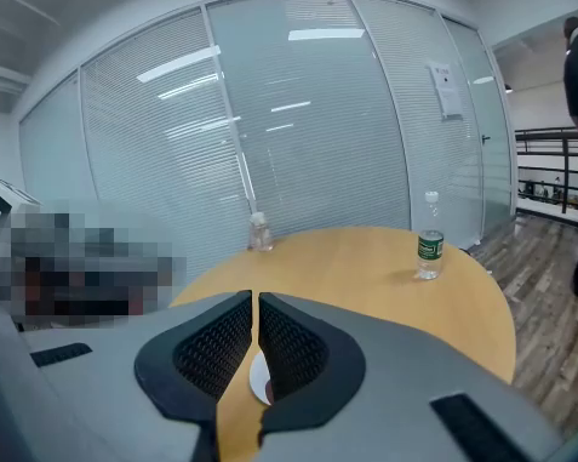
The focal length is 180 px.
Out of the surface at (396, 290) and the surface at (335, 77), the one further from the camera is the surface at (335, 77).
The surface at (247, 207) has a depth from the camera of 1.01 metres.
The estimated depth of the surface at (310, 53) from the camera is 0.79 metres.
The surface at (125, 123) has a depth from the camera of 0.71 metres.
